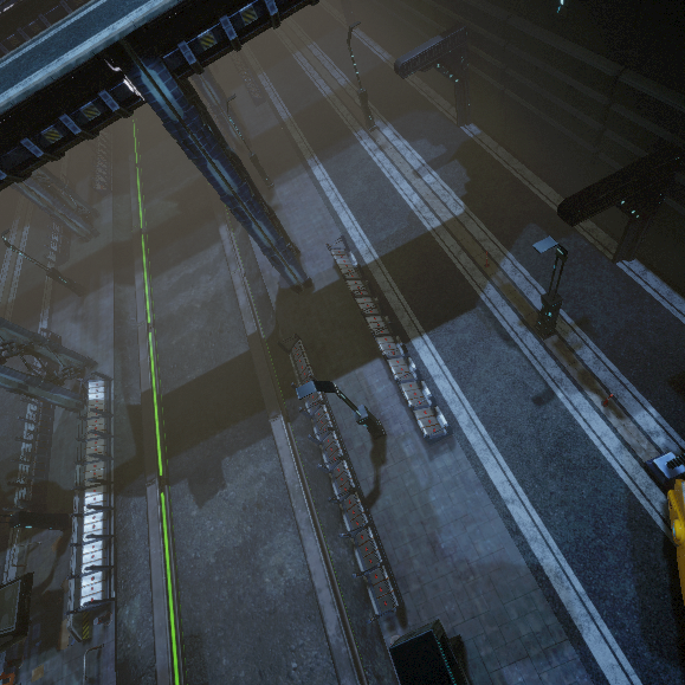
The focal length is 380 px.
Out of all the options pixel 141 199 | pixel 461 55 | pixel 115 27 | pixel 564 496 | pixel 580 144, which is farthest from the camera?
pixel 141 199

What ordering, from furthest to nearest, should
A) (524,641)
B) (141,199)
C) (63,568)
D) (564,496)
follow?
(141,199)
(63,568)
(564,496)
(524,641)

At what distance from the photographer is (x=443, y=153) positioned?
2096 centimetres

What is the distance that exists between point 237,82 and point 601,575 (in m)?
41.5

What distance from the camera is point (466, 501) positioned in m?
13.0

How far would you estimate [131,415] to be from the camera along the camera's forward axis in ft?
67.8

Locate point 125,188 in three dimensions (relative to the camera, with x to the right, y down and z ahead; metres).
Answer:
(-18.92, -13.48, 32.99)

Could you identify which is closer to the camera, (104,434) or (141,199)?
(104,434)

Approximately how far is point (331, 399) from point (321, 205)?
12204 millimetres

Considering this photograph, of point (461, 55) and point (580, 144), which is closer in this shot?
point (580, 144)

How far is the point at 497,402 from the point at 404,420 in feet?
11.6

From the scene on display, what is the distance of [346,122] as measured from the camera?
83.3 ft

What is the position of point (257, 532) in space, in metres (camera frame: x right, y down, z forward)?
(-3.53, 7.90, 15.99)

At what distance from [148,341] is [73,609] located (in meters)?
12.9

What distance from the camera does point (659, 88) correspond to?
10.7 metres

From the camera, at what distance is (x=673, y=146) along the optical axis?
1085cm

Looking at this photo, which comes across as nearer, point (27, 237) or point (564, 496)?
point (564, 496)

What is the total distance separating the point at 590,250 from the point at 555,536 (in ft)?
36.6

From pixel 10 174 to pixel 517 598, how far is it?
1982 cm

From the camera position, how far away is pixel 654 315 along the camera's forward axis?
13.6 metres

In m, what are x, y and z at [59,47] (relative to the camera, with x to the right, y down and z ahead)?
(-7.95, -8.29, 10.52)

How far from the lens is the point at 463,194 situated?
62.7 ft

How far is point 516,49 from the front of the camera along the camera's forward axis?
15.2 metres
